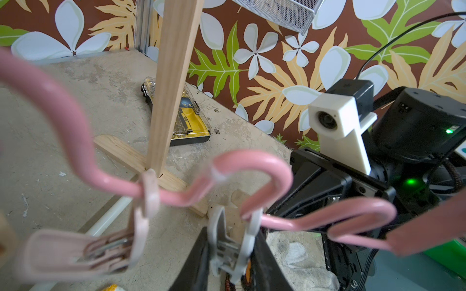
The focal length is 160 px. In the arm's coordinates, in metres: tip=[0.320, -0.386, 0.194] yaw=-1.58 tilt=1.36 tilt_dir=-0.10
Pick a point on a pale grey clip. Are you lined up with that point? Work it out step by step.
Pale grey clip: pixel (221, 249)
Spot straight below the gripper: (231, 234)
Gap right in the picture ≈ -0.008 m
Gap up in the picture ≈ -0.009 m
Picture right, in the arm's axes = (cos(yaw), sin(yaw)) = (cos(-1.58), sin(-1.58)) = (-0.009, -1.000)
Picture up, in the arm's axes = (-sin(yaw), cos(yaw)) = (1.000, -0.009)
Move = gap right × picture right + gap up × picture up = -0.008 × (-0.009, -1.000) + (-0.009) × (1.000, -0.009) = (-0.009, 0.008) m
New position = tip + move = (0.320, -0.386) + (-0.009, 0.008) = (0.311, -0.378) m
Length of the move = √((-0.009)² + 0.008²) = 0.012 m
Lined up (within 0.02 m)? 0.012 < 0.02, so yes
